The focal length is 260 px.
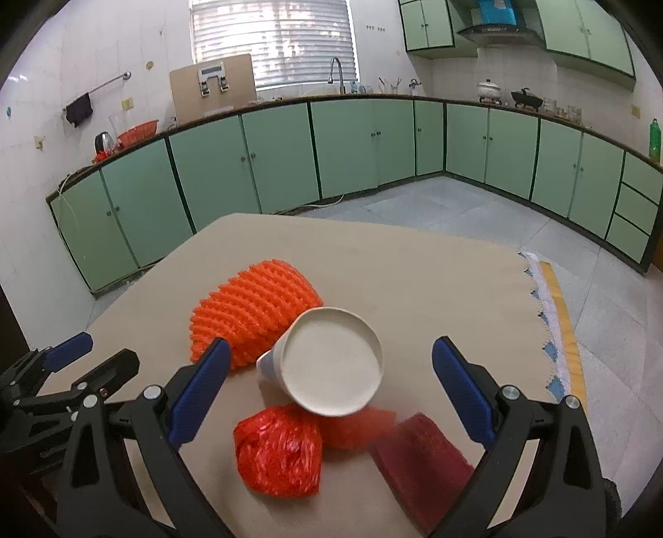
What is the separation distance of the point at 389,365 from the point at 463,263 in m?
0.16

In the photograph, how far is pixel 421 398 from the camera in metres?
0.15

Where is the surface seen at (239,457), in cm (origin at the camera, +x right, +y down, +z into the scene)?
(-4.4, 8.8, 8.9)

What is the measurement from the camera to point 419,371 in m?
0.17

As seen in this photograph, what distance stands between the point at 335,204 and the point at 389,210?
1.311 feet

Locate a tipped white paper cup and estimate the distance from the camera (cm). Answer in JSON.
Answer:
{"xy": [332, 366], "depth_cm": 11.2}

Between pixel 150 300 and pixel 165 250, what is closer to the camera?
pixel 150 300

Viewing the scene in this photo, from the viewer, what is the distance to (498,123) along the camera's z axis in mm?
1415

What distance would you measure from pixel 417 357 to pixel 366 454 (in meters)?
0.08

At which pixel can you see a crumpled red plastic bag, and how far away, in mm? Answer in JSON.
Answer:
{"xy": [278, 451], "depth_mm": 91}

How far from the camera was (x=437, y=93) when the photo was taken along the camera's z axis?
7.164 feet

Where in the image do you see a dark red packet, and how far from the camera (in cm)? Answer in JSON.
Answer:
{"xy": [419, 451], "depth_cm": 11.3}

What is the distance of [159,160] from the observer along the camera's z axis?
1040 millimetres

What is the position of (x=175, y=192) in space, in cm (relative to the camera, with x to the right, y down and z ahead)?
(-88.3, -44.0, 117.9)

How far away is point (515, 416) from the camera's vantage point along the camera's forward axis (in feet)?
0.17

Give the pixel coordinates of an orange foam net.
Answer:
(253, 315)

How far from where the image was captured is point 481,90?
1.50 meters

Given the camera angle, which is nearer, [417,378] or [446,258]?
[417,378]

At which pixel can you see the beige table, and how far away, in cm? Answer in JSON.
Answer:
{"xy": [414, 282], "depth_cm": 24.7}

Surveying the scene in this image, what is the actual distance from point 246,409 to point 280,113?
1.52 meters

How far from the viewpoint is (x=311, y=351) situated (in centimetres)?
11.3

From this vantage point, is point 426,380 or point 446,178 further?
point 446,178
